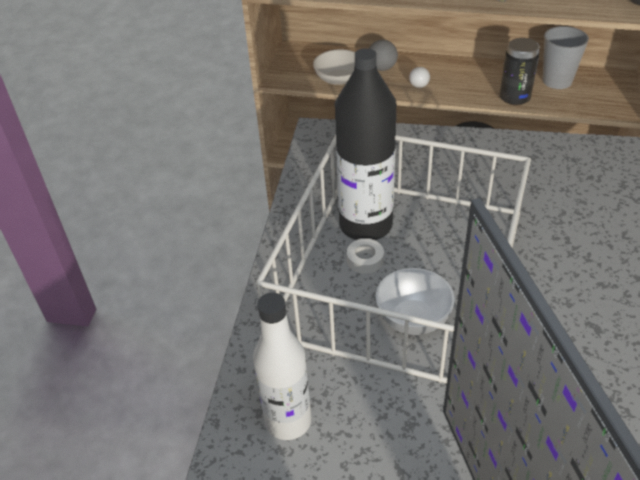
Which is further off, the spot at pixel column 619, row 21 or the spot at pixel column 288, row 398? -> the spot at pixel column 619, row 21
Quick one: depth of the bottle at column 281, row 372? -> around 81.1cm
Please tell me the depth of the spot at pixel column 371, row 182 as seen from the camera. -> around 106.9cm
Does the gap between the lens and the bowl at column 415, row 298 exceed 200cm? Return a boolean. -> false
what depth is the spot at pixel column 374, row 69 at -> around 97.3cm
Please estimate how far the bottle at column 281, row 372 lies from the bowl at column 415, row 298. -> around 31.3cm
